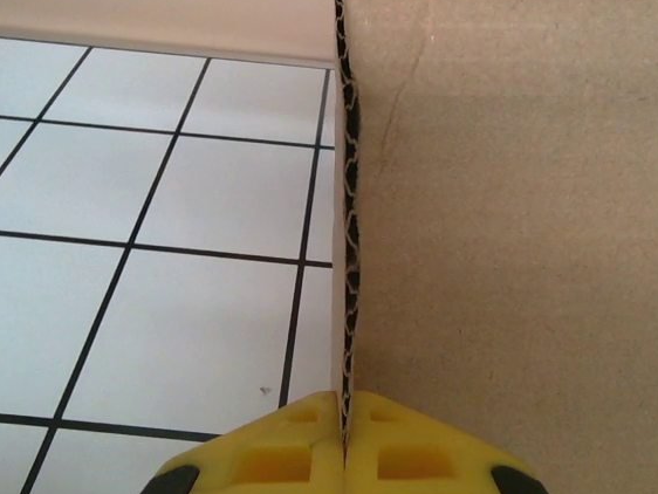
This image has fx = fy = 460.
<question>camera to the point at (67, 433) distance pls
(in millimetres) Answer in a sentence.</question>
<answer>The range from the camera to the point at (67, 433) is 203 millimetres.</answer>
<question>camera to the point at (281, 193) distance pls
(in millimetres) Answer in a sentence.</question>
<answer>The range from the camera to the point at (281, 193) is 298 millimetres.</answer>
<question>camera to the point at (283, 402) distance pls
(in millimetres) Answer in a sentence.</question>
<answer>The range from the camera to the point at (283, 402) is 217 millimetres.</answer>
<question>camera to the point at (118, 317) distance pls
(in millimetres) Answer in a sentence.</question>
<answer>The range from the camera to the point at (118, 317) is 238 millimetres.</answer>
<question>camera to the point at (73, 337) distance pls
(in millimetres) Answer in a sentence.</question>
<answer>The range from the camera to the point at (73, 337) is 230 millimetres.</answer>
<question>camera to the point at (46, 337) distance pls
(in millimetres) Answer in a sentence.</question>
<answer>The range from the camera to the point at (46, 337) is 229 millimetres.</answer>
